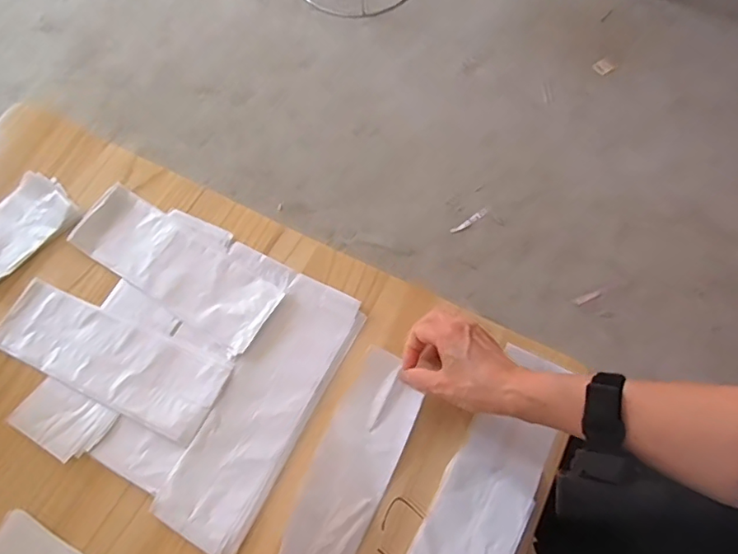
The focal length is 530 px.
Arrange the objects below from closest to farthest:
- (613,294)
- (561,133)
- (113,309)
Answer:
1. (113,309)
2. (613,294)
3. (561,133)

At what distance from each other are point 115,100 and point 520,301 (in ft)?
3.508

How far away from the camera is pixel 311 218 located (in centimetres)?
117.5

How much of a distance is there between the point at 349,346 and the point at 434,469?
142 mm

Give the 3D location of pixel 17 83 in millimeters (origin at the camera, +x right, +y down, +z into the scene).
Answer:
(-853, -469, 1283)

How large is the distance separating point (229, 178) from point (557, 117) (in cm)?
74.9

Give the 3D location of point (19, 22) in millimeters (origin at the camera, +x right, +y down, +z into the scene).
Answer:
(-873, -635, 1320)

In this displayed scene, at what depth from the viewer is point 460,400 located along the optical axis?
1.431 feet

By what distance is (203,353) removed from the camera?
1.729ft

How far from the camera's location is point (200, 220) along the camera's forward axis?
0.587 metres

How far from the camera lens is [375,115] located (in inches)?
45.30

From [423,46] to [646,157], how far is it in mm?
562

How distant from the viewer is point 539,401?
39.1 centimetres

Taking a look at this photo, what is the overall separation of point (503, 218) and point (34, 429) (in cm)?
89.6

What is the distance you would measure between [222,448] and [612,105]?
1134 millimetres

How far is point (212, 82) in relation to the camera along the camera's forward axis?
128.6 centimetres

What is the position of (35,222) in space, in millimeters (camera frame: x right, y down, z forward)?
(-366, -60, 579)

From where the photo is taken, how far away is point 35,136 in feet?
2.100

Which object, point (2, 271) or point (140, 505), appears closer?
point (140, 505)

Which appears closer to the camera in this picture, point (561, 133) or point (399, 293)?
point (399, 293)

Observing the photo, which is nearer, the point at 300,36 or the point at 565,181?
the point at 565,181

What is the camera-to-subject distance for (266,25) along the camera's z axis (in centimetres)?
131.3

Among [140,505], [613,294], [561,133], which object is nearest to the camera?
[140,505]
